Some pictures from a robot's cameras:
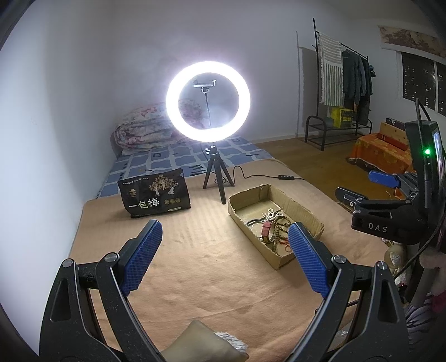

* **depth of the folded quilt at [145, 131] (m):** 1.143
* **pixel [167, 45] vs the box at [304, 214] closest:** box at [304, 214]
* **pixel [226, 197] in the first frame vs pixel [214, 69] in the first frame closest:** pixel [214, 69] in the first frame
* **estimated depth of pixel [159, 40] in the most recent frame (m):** 1.157
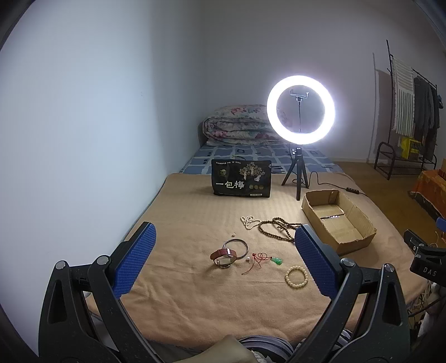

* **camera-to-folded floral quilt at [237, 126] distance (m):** 1.350
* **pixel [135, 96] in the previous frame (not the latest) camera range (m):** 1.336
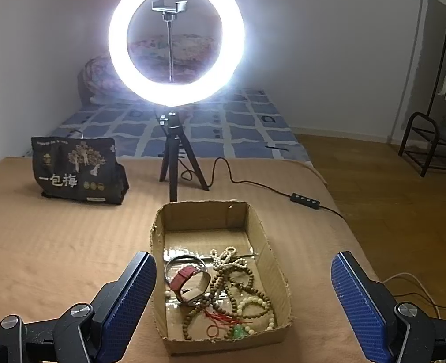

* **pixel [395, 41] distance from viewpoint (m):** 1.499
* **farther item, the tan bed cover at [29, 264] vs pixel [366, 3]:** pixel [366, 3]
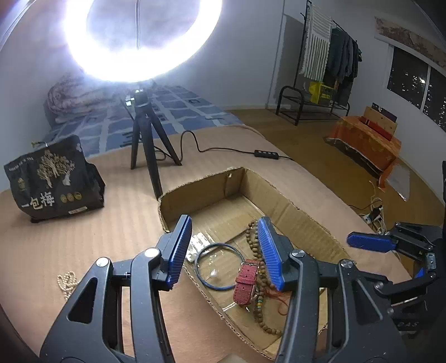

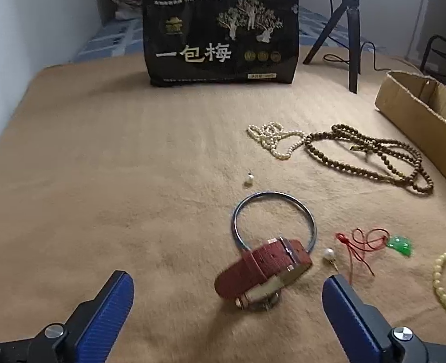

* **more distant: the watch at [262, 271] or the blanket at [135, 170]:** blanket
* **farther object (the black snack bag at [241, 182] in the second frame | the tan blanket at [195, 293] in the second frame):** black snack bag
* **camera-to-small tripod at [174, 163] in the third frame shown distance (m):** 0.552
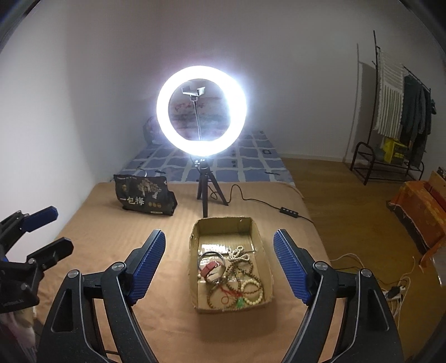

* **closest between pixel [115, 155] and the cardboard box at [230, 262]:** cardboard box at [230, 262]
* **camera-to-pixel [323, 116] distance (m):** 1.512
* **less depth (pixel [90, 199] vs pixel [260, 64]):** pixel [90, 199]
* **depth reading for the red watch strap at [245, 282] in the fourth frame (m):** 0.150
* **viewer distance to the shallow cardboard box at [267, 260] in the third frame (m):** 0.402
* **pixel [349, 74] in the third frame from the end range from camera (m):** 1.444
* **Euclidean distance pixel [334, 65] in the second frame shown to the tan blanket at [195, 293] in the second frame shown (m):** 2.251
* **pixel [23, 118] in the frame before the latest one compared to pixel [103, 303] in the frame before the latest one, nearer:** pixel [103, 303] in the frame before the latest one
